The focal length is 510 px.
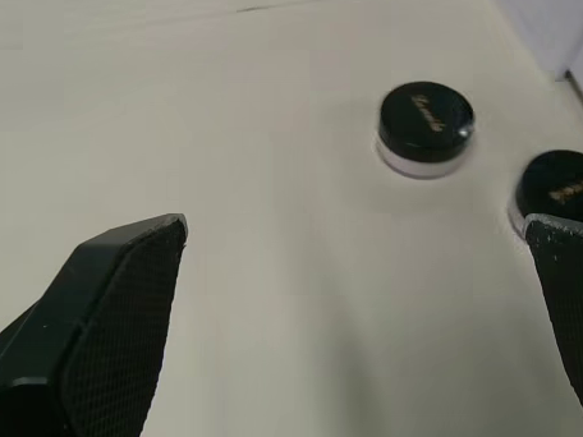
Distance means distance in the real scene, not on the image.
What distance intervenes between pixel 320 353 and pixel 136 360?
15.5 cm

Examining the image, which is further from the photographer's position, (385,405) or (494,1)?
(494,1)

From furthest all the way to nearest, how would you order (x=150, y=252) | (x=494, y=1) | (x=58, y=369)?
(x=494, y=1) → (x=150, y=252) → (x=58, y=369)

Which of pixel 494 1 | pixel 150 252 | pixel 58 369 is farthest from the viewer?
pixel 494 1

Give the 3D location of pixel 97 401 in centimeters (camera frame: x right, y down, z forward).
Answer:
(-2.4, 2.3, 6.5)

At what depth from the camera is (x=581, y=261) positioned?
0.082m

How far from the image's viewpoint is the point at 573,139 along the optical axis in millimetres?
281

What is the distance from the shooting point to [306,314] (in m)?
0.233

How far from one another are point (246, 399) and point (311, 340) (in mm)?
37

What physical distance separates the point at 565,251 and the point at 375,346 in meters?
0.145

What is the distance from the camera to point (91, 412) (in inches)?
2.50

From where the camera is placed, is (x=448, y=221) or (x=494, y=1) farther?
(x=494, y=1)

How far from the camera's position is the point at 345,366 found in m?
0.219

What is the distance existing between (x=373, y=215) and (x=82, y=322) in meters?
0.210

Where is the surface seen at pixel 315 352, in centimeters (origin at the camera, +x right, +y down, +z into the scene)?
(1.0, 5.8, 22.3)

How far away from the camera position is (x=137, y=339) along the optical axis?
0.076 m

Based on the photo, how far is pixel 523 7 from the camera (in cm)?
32.1

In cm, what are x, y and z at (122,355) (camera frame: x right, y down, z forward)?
(-2.3, 1.9, 7.1)

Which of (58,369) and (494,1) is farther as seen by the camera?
(494,1)

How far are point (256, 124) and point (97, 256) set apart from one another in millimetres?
234

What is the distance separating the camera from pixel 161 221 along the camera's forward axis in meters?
0.094

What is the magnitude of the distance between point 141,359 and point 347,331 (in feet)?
0.524

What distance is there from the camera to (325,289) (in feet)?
0.784
